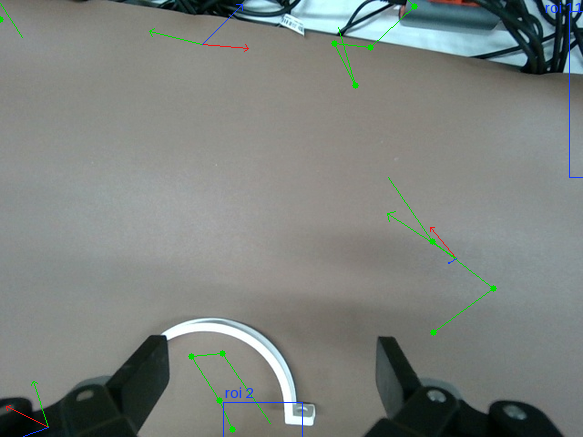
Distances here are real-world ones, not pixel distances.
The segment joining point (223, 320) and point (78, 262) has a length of fifteen centimetres.
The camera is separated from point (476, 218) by thirty-five centimetres.
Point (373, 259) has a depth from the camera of thirty-five centimetres.
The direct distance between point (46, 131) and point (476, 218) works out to forty-three centimetres.
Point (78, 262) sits thirty-four centimetres from the camera.
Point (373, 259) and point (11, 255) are thirty-six centimetres apart.
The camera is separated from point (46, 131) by thirty-five centimetres.
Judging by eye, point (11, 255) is thirty-four centimetres from the camera.
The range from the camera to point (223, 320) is thirty-four centimetres.
